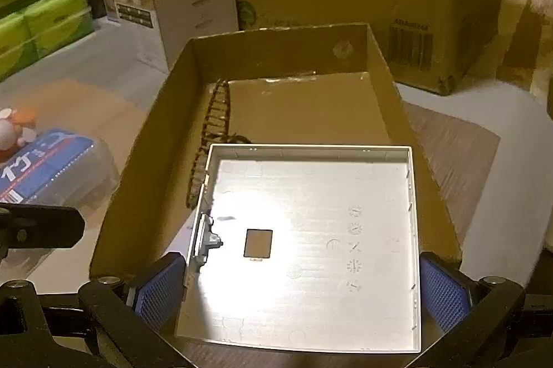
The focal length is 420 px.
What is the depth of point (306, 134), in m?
0.407
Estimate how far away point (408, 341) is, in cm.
11.9
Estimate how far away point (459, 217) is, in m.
0.314
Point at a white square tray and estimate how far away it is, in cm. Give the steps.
Pixel: (337, 282)
Opposite edges: (191, 247), (418, 249)
Size in pixels = sqrt((418 - 191)^2 + (249 - 247)^2) = 227 px
True size ≈ 7.8 cm
Distance = focal length * true size / size in pixels = 420 * 7.8 / 227 = 14.4 cm
